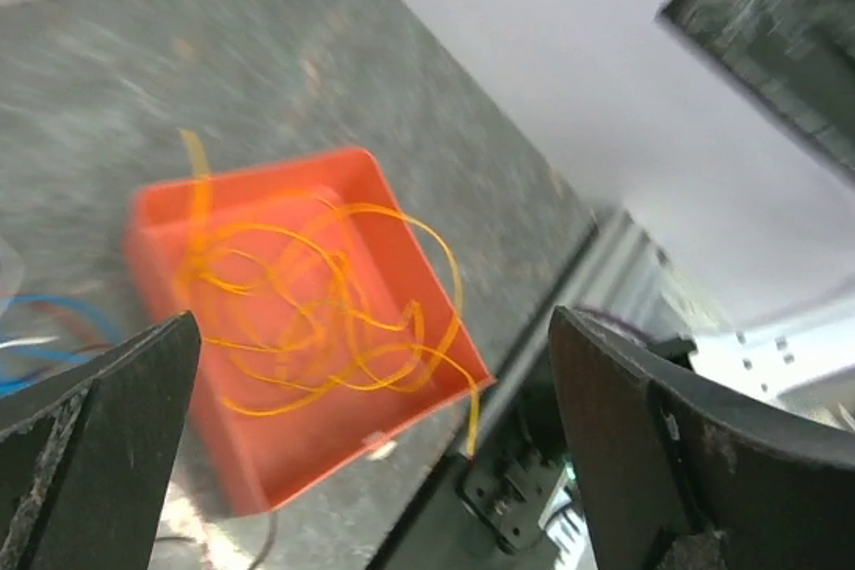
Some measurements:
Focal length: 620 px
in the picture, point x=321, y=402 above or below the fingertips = below
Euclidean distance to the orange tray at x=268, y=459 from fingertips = 11 inches
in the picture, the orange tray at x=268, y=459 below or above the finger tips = below
